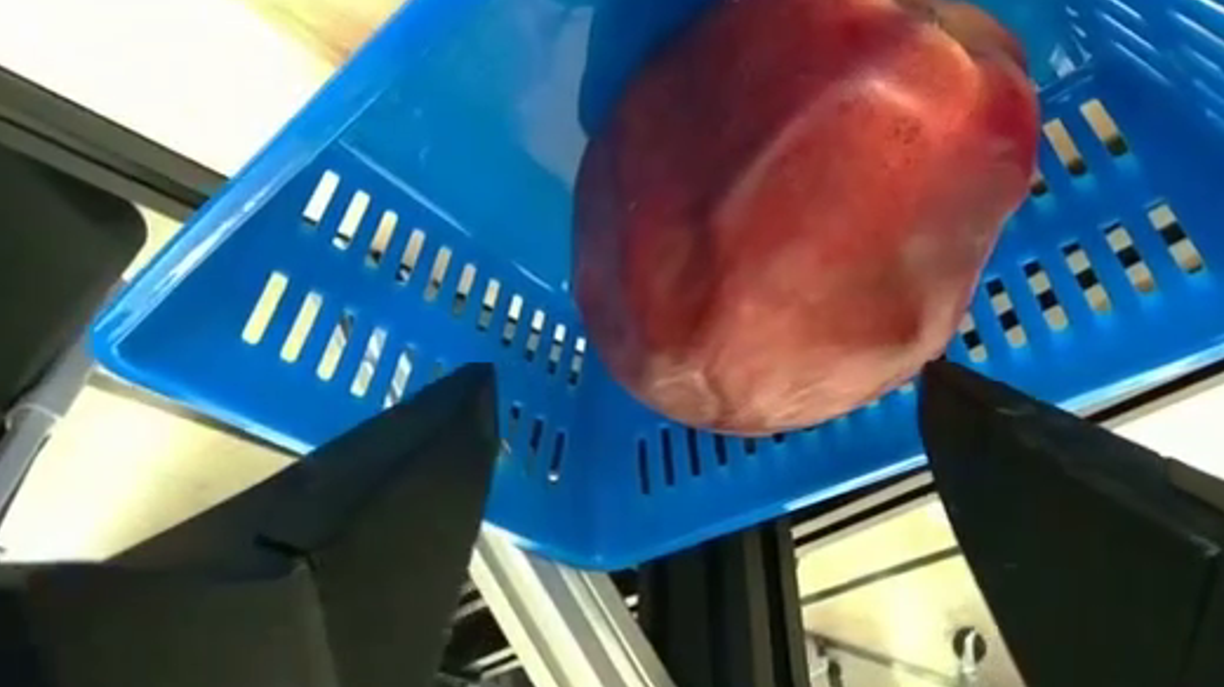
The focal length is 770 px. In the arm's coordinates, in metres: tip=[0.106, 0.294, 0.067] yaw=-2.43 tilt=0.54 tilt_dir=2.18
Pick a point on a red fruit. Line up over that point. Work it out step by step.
Red fruit: pixel (803, 182)
Spot straight below the gripper: (726, 411)
Error right in the image ≈ 0.006 m
Error up in the image ≈ 0.033 m
Image right, in the arm's axes = (cos(yaw), sin(yaw)) = (cos(-2.43), sin(-2.43)) = (-0.757, -0.653)
Image up, in the arm's axes = (-sin(yaw), cos(yaw)) = (0.653, -0.757)
Move = error right × image right + error up × image up = 0.006 × (-0.757, -0.653) + 0.033 × (0.653, -0.757) = (0.017, -0.029) m
New position = tip + move = (0.106, 0.294) + (0.017, -0.029) = (0.123, 0.265) m
Length of the move = √(0.017² + (-0.029)²) = 0.034 m
Lined up before moving (within 0.02 m)? 0.034 ≥ 0.02, so no
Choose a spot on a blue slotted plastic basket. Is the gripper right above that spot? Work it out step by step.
Blue slotted plastic basket: pixel (368, 269)
Spot straight below the gripper: (726, 411)
Error right in the image ≈ -0.066 m
Error up in the image ≈ -0.016 m (measured in the arm's xy plane; from this camera angle, the point appears above the landing spot)
Image right, in the arm's axes = (cos(yaw), sin(yaw)) = (cos(-2.43), sin(-2.43)) = (-0.757, -0.653)
Image up, in the arm's axes = (-sin(yaw), cos(yaw)) = (0.653, -0.757)
Move = error right × image right + error up × image up = -0.066 × (-0.757, -0.653) + (-0.016) × (0.653, -0.757) = (0.040, 0.055) m
New position = tip + move = (0.106, 0.294) + (0.040, 0.055) = (0.146, 0.349) m
Length of the move = √(0.040² + 0.055²) = 0.068 m
Lined up (within 0.02 m)? 0.068 ≥ 0.02, so no
